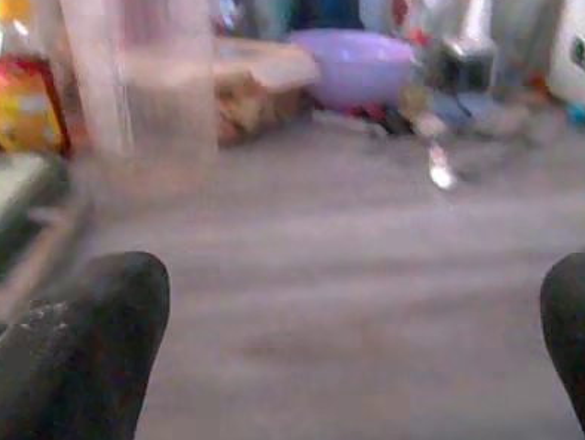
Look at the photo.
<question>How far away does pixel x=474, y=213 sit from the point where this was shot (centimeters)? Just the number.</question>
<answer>36.3</answer>
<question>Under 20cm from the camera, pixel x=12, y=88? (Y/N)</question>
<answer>N</answer>
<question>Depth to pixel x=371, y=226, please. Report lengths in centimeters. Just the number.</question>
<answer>34.8</answer>
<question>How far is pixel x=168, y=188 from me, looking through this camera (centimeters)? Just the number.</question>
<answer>40.3</answer>
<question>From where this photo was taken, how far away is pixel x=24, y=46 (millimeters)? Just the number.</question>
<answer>430</answer>
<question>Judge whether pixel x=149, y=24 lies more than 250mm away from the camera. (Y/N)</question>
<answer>Y</answer>
